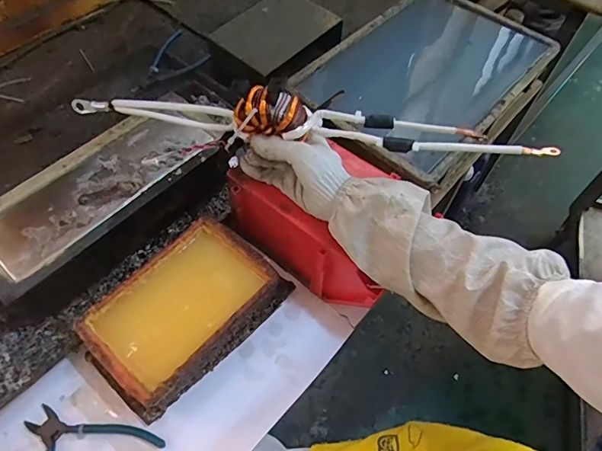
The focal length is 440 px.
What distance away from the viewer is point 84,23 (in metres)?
0.899

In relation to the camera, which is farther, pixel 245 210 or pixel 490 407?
pixel 490 407

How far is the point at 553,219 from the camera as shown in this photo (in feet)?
5.133

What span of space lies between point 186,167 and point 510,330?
0.429m

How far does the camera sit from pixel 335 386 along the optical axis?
49.86 inches

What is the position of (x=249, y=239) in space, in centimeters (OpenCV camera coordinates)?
(-7.3, 2.0, 61.7)

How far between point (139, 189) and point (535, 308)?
1.523 ft

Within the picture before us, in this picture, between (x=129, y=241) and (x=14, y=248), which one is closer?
(x=14, y=248)

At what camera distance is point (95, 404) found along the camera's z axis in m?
0.495

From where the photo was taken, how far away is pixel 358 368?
1.300 m

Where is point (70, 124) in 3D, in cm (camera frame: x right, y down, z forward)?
(-37.8, -16.6, 71.5)

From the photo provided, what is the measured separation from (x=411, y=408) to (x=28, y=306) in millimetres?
1061

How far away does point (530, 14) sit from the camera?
1597 millimetres

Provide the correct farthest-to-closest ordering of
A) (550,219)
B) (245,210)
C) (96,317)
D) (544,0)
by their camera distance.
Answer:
1. (550,219)
2. (544,0)
3. (245,210)
4. (96,317)

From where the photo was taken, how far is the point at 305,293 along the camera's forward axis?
0.571 m

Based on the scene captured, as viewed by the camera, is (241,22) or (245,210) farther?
(241,22)

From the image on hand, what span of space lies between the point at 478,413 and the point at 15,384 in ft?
3.900

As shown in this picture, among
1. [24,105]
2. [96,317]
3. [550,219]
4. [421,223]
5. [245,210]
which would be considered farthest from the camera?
[550,219]

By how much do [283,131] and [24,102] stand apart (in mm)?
567

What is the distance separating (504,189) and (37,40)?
5.095 feet

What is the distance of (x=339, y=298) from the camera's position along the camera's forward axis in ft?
1.803

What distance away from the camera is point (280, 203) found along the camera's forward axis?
0.516m

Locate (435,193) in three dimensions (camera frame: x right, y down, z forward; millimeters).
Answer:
(219, -53, 709)
